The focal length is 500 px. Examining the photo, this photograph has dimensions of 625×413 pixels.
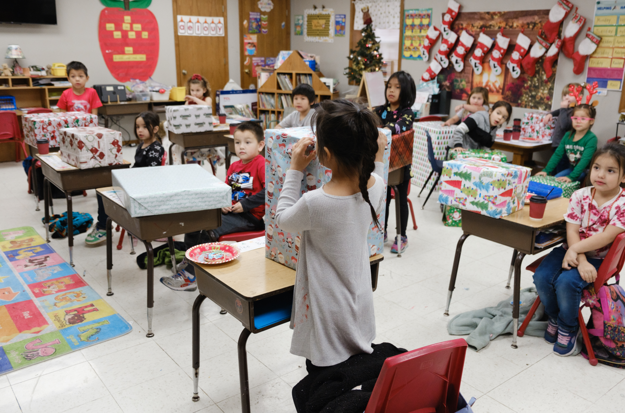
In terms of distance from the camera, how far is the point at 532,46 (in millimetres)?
5898

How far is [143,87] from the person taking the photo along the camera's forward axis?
7.76 m

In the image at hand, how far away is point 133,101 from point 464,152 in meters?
5.30

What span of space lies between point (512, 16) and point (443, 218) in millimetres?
3039

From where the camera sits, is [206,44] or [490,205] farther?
[206,44]

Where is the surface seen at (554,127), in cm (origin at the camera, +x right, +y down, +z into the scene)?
(261, -85, 534)

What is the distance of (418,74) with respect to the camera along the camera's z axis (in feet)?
24.2

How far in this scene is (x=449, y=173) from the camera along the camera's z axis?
106 inches

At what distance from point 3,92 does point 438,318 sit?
656 cm

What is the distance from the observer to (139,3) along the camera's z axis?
795 centimetres

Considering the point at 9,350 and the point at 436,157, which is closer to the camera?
the point at 9,350

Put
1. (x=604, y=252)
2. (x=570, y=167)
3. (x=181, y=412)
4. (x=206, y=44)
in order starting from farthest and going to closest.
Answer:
(x=206, y=44) > (x=570, y=167) > (x=604, y=252) > (x=181, y=412)

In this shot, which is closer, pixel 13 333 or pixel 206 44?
pixel 13 333

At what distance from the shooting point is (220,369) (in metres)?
2.42

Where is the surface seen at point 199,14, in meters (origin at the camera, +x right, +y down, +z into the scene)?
(-1.97, -3.34, 8.64)

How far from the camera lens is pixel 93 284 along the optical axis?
3.27 metres

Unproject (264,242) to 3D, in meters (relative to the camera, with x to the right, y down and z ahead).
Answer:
(-0.21, 0.15, 2.14)

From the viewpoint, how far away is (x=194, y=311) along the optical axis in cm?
203

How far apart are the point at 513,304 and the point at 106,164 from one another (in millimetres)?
2758

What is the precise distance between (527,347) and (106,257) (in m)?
2.79

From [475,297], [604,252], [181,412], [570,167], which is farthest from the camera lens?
[570,167]

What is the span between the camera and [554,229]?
2637 mm

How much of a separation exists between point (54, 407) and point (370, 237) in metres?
1.54
